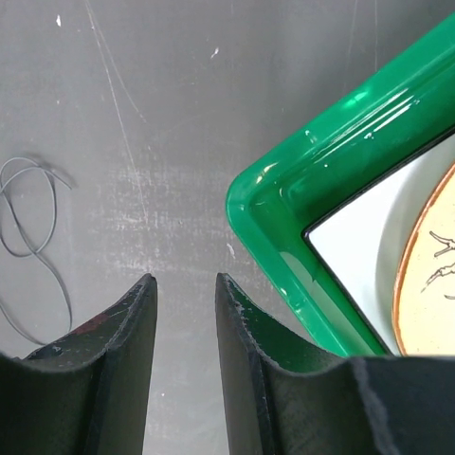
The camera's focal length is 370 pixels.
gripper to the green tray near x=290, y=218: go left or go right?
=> right
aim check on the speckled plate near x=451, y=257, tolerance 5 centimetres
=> No
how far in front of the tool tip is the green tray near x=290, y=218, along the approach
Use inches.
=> 2.3
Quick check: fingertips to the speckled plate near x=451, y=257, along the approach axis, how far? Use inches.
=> 0.8
